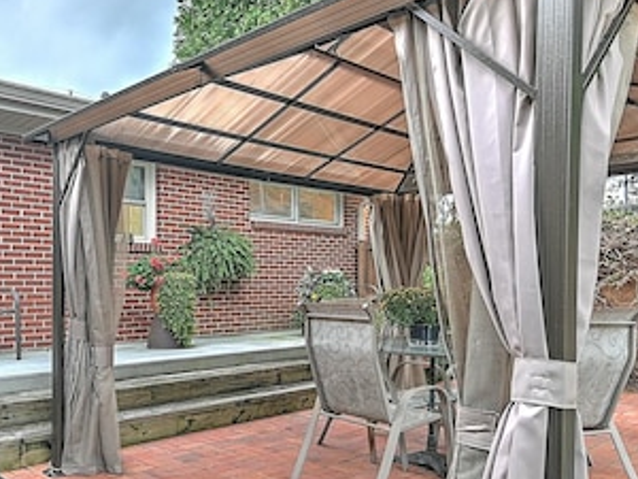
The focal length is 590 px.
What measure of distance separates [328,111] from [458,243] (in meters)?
2.11

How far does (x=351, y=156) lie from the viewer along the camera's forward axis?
16.4 ft

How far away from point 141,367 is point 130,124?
6.36ft

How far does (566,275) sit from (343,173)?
363 centimetres

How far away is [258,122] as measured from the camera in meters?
3.96

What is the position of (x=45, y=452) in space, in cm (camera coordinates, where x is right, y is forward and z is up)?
(-186, 367, -146)

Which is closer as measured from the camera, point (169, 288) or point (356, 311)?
point (356, 311)

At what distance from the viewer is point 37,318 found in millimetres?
5256

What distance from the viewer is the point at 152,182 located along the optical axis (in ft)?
21.2

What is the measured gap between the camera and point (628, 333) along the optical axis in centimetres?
358

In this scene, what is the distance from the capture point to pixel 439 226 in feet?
7.20

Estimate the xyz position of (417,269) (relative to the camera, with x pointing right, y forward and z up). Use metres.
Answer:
(0.81, 5.55, -0.28)

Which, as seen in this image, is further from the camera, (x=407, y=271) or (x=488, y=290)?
(x=407, y=271)

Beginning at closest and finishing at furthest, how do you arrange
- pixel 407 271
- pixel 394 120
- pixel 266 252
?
1. pixel 394 120
2. pixel 407 271
3. pixel 266 252

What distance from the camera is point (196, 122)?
12.5ft

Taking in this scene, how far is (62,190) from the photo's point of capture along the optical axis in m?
3.64

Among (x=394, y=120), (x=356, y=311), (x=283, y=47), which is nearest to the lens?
(x=283, y=47)

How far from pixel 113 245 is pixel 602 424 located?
300 centimetres

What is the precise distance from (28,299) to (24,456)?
2.06 metres

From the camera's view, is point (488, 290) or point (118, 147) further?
point (118, 147)

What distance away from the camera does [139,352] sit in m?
5.34

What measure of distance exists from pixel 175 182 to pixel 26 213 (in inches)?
73.8

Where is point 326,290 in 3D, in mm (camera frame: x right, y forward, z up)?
(46, 7867, -674)
